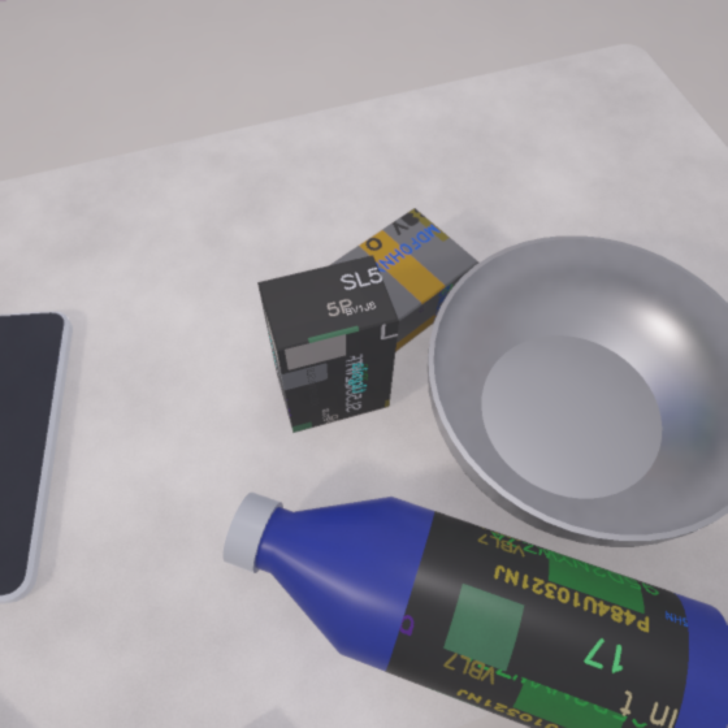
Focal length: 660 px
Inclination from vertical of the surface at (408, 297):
90°
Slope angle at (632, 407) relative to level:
0°
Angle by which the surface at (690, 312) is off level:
73°
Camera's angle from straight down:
29°
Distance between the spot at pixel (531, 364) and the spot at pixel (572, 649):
6 inches
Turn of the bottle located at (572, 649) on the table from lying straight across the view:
19°
